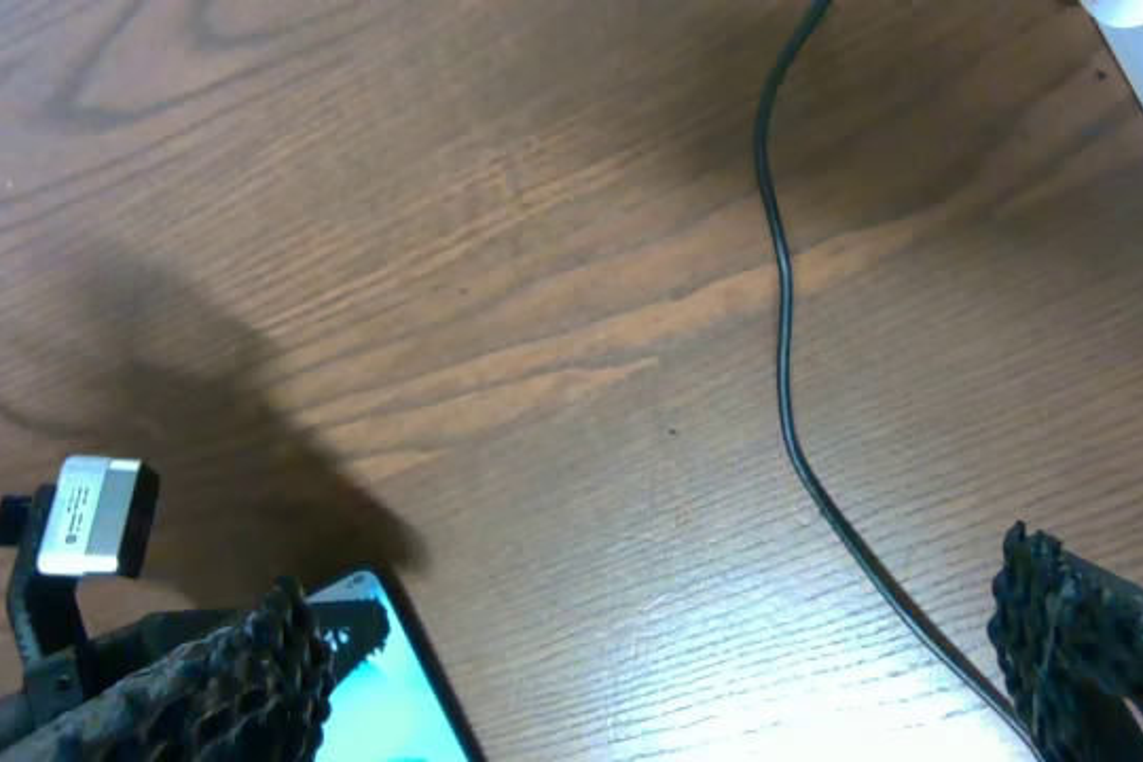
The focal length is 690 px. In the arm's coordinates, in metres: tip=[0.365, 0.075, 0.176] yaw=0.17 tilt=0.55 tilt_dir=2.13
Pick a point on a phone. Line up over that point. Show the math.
Phone: at (394, 720)
Going straight down, the gripper lands at: (742, 502)
Error right in the image ≈ -0.153 m
Error up in the image ≈ -0.101 m
Image right, in the arm's axes = (cos(yaw), sin(yaw)) = (cos(0.17), sin(0.17)) = (0.986, 0.169)
Image up, in the arm's axes = (-sin(yaw), cos(yaw)) = (-0.169, 0.986)
Move = error right × image right + error up × image up = -0.153 × (0.986, 0.169) + (-0.101) × (-0.169, 0.986) = (-0.134, -0.125) m
Goal = tip + move = (0.365, 0.075) + (-0.134, -0.125) = (0.231, -0.050) m
Distance to move = √((-0.134)² + (-0.125)²) = 0.183 m
Lined up already (within 0.02 m)? 0.183 ≥ 0.02, so no
